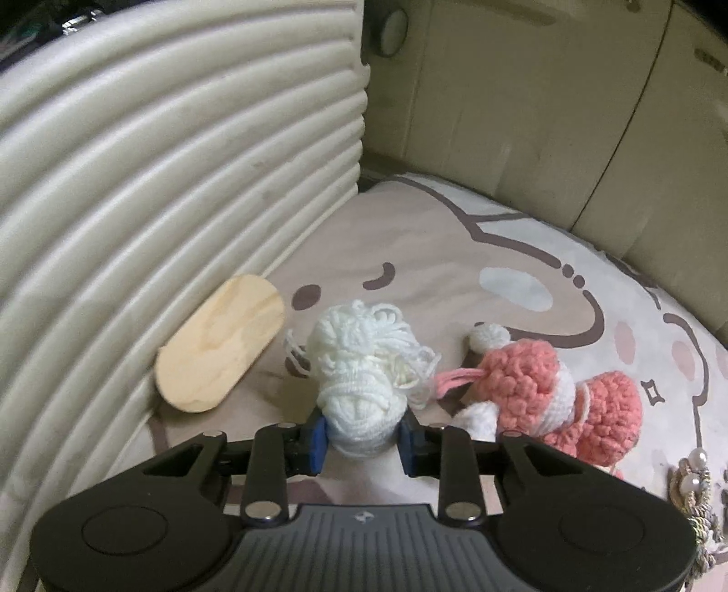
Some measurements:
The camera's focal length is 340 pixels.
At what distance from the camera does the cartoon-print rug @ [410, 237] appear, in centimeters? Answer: 27.0cm from the camera.
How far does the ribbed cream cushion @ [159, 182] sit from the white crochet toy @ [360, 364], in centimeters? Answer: approx 11.7cm
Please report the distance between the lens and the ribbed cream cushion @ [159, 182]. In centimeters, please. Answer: Somewhere near 11.8cm.
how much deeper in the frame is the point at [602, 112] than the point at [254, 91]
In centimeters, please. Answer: by 6.1cm
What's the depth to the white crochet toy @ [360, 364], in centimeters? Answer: Maybe 13.0cm.
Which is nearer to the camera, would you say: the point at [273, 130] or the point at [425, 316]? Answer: That's the point at [273, 130].
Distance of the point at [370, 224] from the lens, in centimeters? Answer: That's 27.7cm.
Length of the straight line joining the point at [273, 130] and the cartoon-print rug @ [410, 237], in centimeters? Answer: The distance is about 14.3cm.
